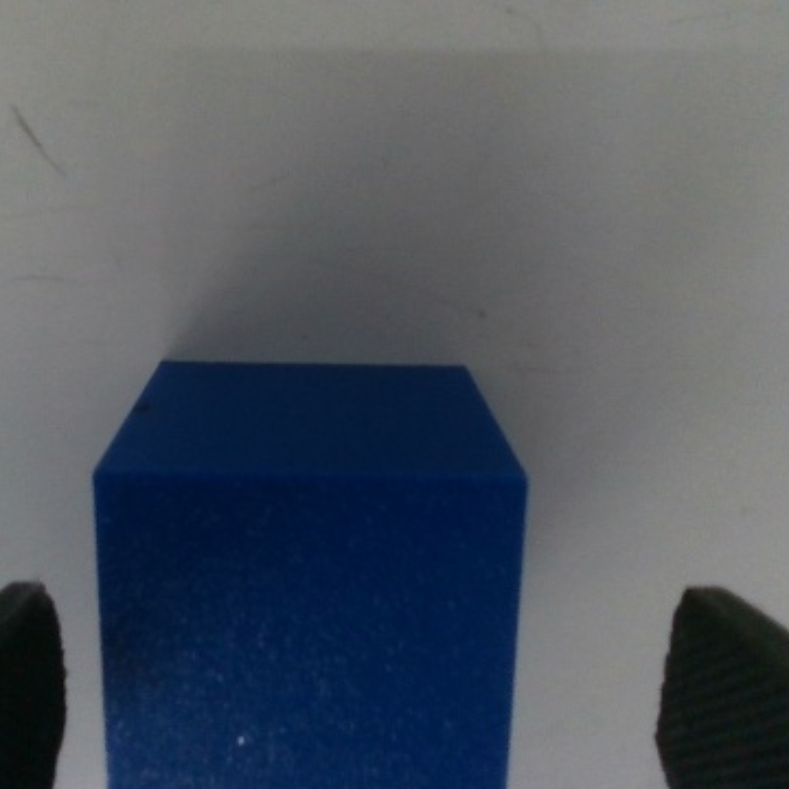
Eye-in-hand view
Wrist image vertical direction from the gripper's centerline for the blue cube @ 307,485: up
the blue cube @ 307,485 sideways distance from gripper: left: 0.007 metres
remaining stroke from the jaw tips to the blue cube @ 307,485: 0.006 metres
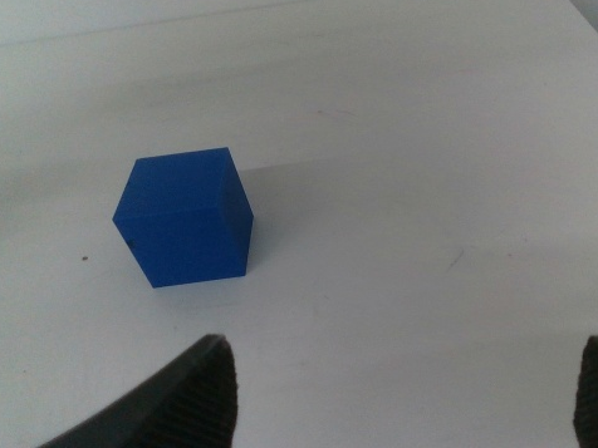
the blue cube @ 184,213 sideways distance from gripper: left: 0.101 metres
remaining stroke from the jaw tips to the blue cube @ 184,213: 0.159 metres
